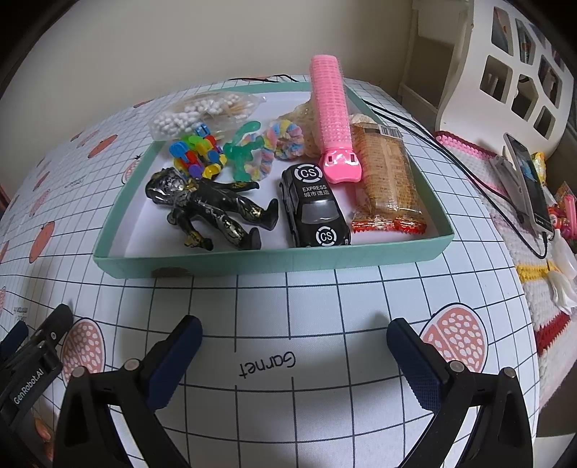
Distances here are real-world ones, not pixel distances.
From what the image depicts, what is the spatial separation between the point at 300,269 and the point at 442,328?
9.9cm

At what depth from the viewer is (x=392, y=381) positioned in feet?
0.316

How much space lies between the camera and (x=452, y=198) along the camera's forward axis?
173 mm

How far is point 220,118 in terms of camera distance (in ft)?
0.490

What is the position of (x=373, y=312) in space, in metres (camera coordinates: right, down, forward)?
(0.046, 0.034, 0.118)

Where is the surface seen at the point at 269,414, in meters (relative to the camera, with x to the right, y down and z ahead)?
(-0.012, 0.080, 0.089)

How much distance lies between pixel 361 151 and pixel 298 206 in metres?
0.070

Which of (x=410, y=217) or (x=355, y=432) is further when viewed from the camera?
(x=410, y=217)

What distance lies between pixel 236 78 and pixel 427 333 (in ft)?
1.836

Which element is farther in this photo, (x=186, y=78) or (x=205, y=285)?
(x=186, y=78)

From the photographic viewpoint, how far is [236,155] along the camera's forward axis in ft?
0.515

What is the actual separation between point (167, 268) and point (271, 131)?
11.4 centimetres

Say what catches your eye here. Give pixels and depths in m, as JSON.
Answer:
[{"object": "green tray", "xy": [273, 257], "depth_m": 0.110}, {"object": "toy car", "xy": [315, 212], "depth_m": 0.122}]

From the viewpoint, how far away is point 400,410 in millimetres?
87

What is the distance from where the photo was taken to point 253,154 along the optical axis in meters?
0.151

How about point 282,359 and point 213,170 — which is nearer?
point 282,359

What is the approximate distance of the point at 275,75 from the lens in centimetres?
40.1

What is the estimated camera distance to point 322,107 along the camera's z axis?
130 mm
